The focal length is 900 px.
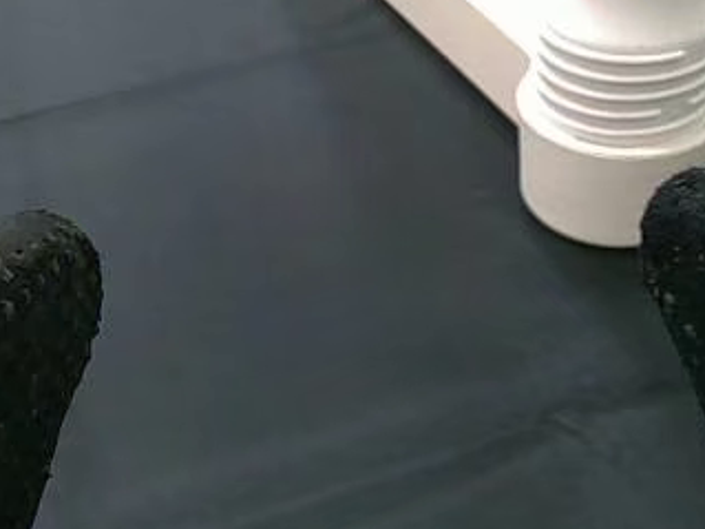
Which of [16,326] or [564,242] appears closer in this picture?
[16,326]

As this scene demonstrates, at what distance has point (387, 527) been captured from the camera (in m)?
0.20

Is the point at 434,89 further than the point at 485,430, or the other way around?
the point at 434,89

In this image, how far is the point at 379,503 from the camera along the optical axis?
0.662 ft

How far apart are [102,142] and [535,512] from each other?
0.20m

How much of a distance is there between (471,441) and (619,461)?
3.2cm

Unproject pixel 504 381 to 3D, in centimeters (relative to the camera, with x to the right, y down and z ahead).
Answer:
(3.7, 2.8, 22.2)

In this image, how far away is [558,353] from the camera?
0.748 ft

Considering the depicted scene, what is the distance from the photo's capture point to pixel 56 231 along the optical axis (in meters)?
0.09

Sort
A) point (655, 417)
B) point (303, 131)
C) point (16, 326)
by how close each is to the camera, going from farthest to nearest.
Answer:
1. point (303, 131)
2. point (655, 417)
3. point (16, 326)

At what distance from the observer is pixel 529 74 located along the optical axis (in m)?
0.25

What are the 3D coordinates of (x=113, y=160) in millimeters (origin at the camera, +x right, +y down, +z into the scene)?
(-82, -36, 305)

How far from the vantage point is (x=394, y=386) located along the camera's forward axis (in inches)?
8.85

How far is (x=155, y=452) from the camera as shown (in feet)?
0.71

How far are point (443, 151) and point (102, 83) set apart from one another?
0.465ft

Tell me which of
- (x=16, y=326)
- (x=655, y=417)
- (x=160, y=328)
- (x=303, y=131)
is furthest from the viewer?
(x=303, y=131)

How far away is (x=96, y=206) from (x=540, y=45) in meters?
0.15

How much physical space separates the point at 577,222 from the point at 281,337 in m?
0.09

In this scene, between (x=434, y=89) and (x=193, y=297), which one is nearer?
(x=193, y=297)

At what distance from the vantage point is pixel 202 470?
211mm

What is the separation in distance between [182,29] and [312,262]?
0.16 meters

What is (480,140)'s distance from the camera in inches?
11.64

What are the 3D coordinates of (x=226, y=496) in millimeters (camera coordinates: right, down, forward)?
(-28, 51, 206)
